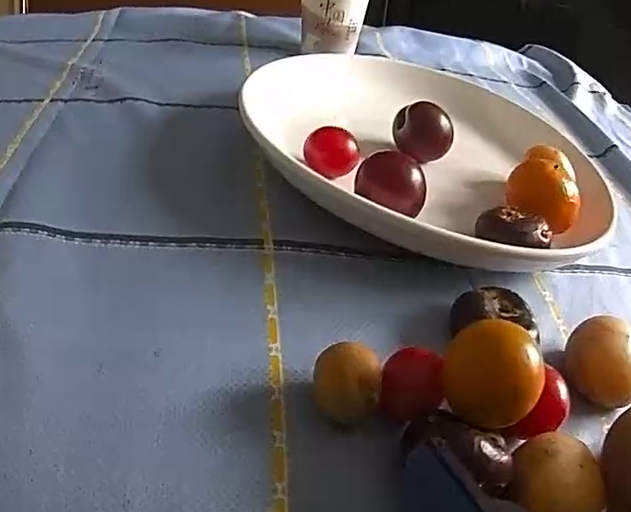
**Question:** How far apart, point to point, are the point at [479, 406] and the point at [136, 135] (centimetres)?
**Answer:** 27.2 centimeters

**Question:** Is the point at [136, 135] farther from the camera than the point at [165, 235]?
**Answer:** yes

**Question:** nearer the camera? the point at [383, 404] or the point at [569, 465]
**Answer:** the point at [569, 465]

